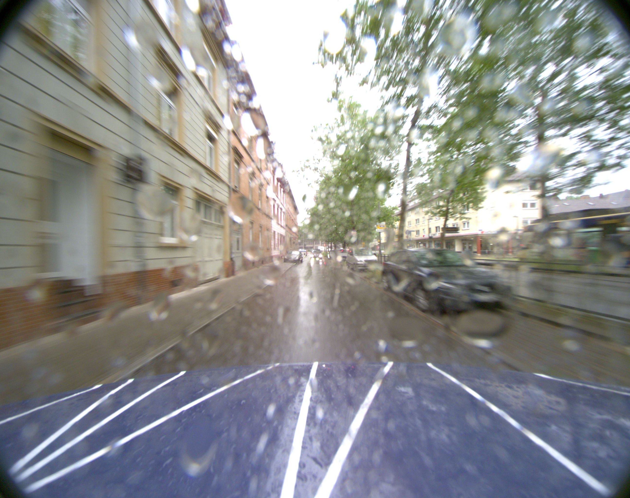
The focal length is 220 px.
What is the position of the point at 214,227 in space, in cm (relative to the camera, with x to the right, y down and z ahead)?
(-467, -110, 1016)

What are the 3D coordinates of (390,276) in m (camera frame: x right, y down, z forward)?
(2.29, 0.77, 6.86)

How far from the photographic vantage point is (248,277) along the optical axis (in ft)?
40.9

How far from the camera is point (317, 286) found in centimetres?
1026

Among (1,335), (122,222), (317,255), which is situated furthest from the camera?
(317,255)

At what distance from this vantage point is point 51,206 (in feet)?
14.4

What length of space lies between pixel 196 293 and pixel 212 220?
3.71 m

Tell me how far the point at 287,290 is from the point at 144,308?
4.89 m

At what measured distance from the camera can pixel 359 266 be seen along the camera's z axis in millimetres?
13729

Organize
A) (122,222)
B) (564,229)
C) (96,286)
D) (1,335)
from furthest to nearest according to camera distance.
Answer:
(564,229) > (122,222) > (96,286) > (1,335)

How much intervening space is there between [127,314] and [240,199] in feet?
31.0

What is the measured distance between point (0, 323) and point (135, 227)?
9.22ft

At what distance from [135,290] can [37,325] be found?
1878 mm

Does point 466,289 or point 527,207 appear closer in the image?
point 466,289

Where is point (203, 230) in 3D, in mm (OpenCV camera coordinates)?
(-4735, -879, 9320)

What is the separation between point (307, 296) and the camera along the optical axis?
7943 millimetres

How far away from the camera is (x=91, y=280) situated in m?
4.53

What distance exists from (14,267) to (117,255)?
171 centimetres

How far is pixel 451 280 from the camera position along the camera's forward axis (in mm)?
4662

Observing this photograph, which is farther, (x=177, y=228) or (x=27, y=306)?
(x=177, y=228)

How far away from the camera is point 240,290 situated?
29.5 ft

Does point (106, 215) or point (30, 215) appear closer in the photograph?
point (30, 215)

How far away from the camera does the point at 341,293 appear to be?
331 inches
